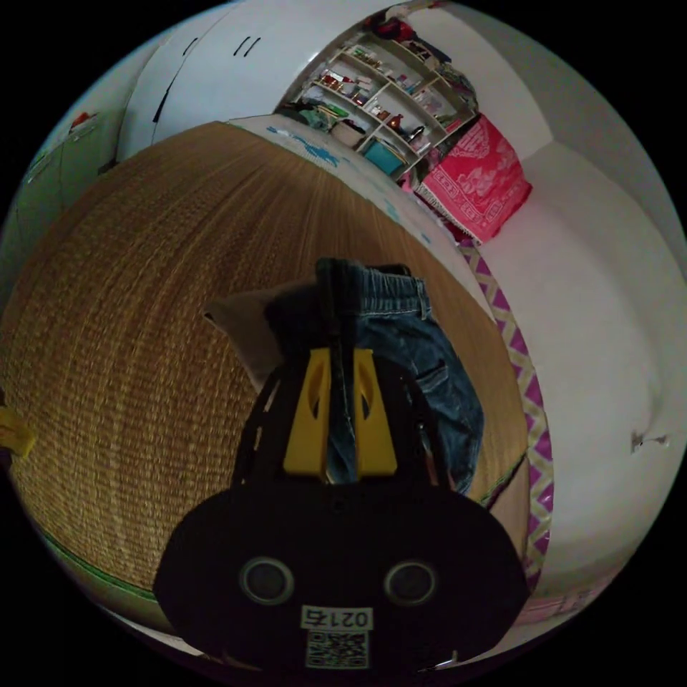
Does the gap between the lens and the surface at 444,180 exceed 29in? yes
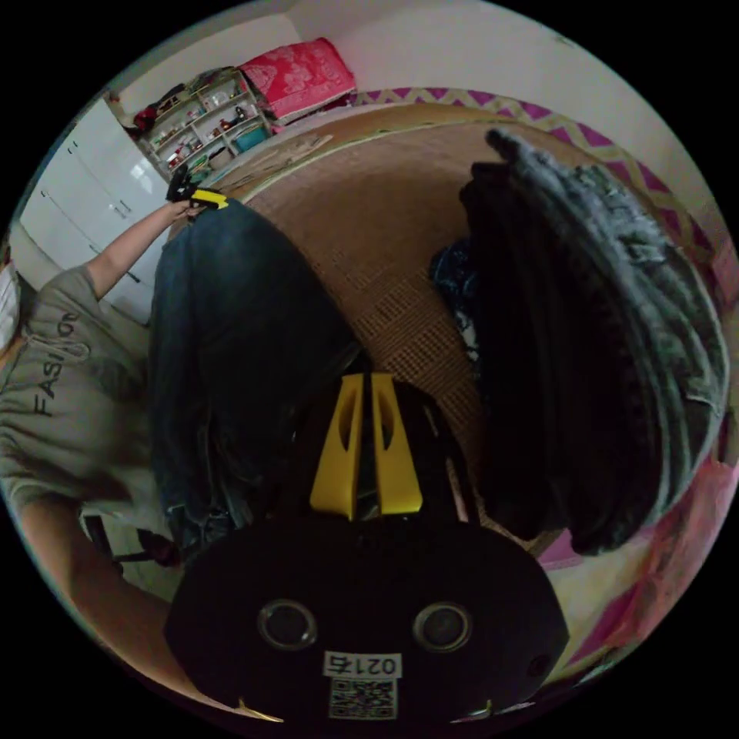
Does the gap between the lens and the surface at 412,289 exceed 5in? yes
